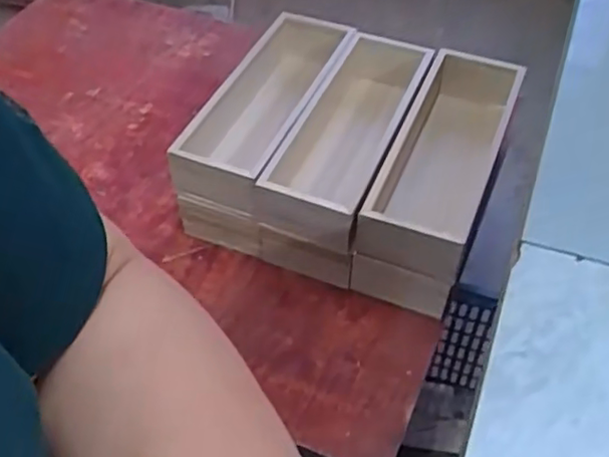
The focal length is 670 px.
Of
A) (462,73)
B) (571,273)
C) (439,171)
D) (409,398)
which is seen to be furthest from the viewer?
(462,73)

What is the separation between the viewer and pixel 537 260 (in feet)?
1.455

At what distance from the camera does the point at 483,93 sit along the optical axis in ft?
2.677

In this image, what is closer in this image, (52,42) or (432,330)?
(432,330)

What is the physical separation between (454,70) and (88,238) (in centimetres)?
65.2

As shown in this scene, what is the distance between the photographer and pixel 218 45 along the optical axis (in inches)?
40.99

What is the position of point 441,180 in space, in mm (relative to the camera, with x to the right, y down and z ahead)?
(141, -49, 687)

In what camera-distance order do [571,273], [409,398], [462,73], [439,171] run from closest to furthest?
[571,273] < [409,398] < [439,171] < [462,73]

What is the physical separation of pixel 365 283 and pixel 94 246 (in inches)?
19.23

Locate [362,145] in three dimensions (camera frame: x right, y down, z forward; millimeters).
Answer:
(64, -91, 734)

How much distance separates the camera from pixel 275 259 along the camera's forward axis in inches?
28.75

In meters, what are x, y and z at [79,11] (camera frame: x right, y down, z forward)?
(-0.380, -0.367, 1.125)

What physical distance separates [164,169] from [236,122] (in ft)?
0.366

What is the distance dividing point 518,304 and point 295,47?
0.505 meters

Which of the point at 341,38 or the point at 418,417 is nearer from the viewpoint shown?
the point at 341,38

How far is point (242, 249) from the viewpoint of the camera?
2.447 feet

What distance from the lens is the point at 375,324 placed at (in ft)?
2.257

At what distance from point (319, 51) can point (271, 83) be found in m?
0.072

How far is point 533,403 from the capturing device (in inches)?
14.91

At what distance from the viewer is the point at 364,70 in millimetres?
821

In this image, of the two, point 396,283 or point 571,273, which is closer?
point 571,273

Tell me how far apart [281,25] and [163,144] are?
21.5cm

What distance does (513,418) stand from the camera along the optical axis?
371 millimetres
